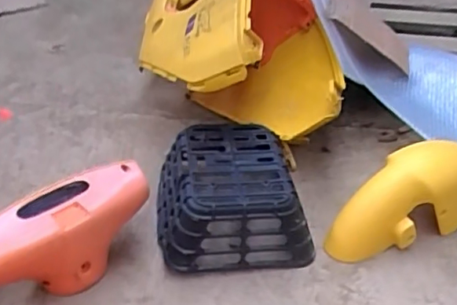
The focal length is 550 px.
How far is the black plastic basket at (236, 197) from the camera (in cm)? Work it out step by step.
Edges: (157, 231), (310, 232)
True size ~ 28.1 cm
Size in the image = sqrt((310 - 157)**2 + (232 - 231)**2) = 153 px
Distance from the camera = focal length * true size / size in the image = 550 * 28.1 / 153 = 101.0 cm
